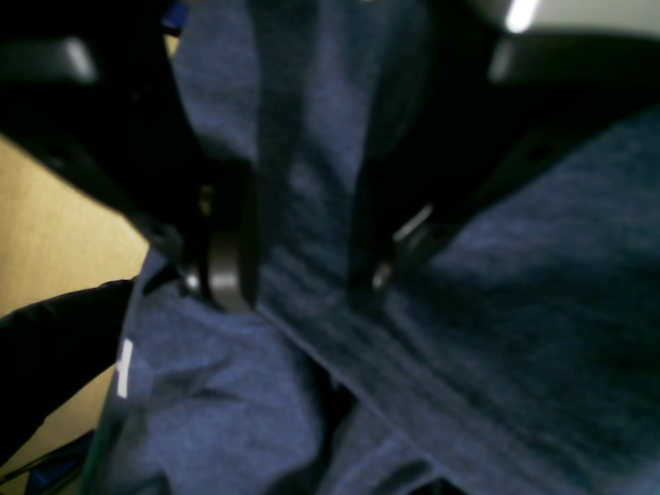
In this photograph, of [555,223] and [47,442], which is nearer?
[555,223]

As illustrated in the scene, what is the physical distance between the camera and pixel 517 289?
109 millimetres

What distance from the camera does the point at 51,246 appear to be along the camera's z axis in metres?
1.294

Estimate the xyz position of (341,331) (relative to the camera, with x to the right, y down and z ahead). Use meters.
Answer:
(0.004, 0.029, 0.120)

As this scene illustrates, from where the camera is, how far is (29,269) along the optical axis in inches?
52.82

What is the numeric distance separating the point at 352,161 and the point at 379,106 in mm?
20

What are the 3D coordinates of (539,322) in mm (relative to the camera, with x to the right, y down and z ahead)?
(55, 20, 104)

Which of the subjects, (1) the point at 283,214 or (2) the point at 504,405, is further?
(1) the point at 283,214

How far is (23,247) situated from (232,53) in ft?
5.411

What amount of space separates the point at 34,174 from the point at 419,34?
1606 mm

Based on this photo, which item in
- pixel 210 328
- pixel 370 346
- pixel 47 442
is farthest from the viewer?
pixel 47 442

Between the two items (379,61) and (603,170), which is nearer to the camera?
(603,170)

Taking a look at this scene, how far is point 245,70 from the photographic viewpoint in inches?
5.74

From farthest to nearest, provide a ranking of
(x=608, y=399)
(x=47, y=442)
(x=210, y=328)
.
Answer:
(x=47, y=442), (x=210, y=328), (x=608, y=399)

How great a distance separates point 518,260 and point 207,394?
0.473 feet

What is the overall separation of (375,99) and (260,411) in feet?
0.463

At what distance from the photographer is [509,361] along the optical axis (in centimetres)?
10.2

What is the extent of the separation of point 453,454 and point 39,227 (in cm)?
164.3

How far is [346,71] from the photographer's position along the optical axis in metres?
0.131

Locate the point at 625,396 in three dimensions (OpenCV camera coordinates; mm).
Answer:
(66, 33, 89)

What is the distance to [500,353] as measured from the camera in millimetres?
103

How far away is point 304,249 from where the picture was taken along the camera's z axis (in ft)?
0.431

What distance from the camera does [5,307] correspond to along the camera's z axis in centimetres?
141.0
